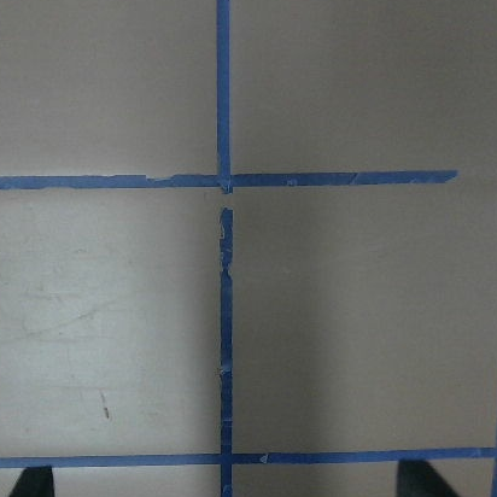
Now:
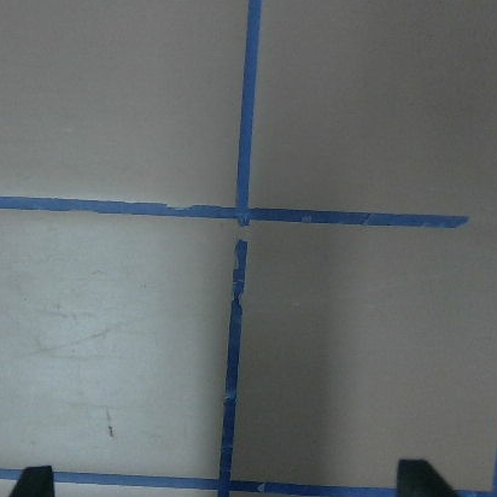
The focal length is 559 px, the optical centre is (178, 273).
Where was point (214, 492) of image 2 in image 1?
[216, 467]
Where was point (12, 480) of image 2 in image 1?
[10, 472]
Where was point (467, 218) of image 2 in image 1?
[456, 172]
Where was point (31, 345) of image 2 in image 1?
[17, 331]
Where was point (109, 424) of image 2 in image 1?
[104, 405]
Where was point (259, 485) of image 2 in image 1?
[262, 456]
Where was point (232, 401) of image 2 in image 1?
[228, 373]
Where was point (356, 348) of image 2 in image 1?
[351, 311]
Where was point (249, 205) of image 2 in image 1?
[231, 172]
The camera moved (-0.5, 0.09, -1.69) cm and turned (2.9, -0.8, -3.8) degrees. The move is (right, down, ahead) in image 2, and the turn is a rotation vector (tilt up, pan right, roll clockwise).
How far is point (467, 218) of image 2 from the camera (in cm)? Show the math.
Same point in image 1: (456, 172)
Lens distortion: small
With the camera's turn undone = (456, 172) rotated by (-2.9, 0.8, 3.8) degrees = (469, 219)
Parallax in x = 469 - 467 = 2 px, too small to triangulate
Depth ≈ 46.0 cm
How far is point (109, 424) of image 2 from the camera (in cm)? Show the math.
Same point in image 1: (104, 405)
Lens distortion: small
With the camera's turn undone = (104, 405) rotated by (-2.9, 0.8, 3.8) degrees = (101, 430)
Parallax in x = 101 - 109 = -8 px, too small to triangulate
Depth ≈ 49.0 cm
